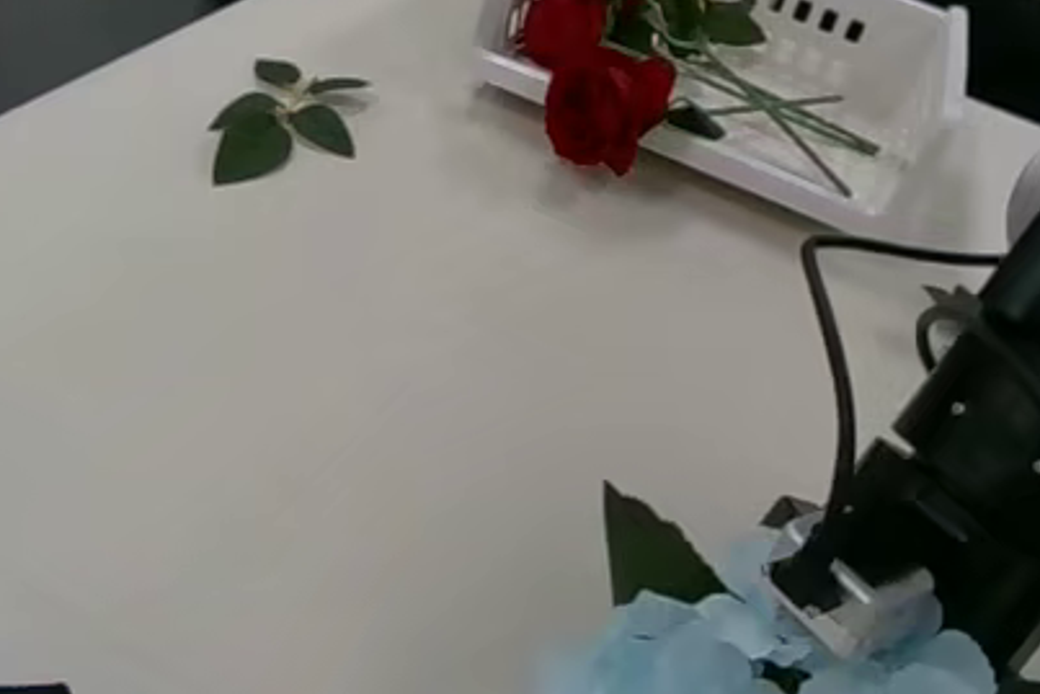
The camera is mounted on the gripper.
1. Quick check: width of the red rose at pixel <607, 104>? Measure in mm. No need to be exact. Answer in JSON.
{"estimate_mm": 79}
2. At what distance from the camera does the red rose at pixel <607, 104> appear? Measure in mm. No need to be exact. Answer in JSON.
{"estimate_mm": 685}
